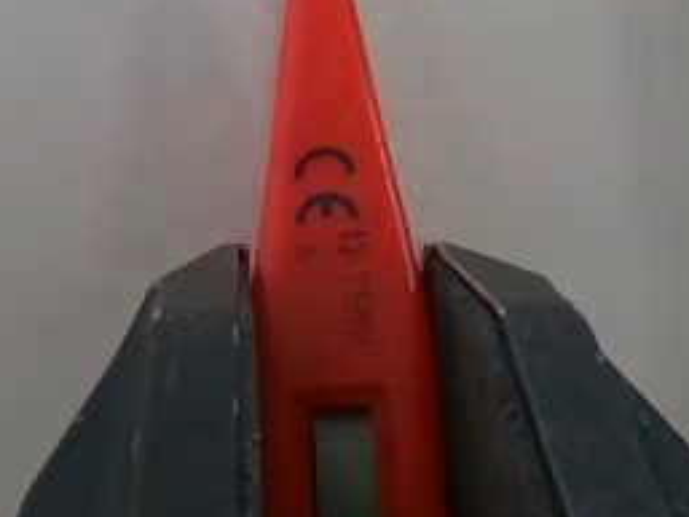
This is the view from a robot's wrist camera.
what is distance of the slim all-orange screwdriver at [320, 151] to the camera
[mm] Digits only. 97
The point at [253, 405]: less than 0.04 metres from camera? No
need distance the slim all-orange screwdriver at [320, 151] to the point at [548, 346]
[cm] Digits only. 3.1
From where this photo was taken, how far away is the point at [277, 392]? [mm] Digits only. 86
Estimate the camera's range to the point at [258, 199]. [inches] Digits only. 4.3
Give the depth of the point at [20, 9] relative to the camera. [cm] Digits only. 11.6
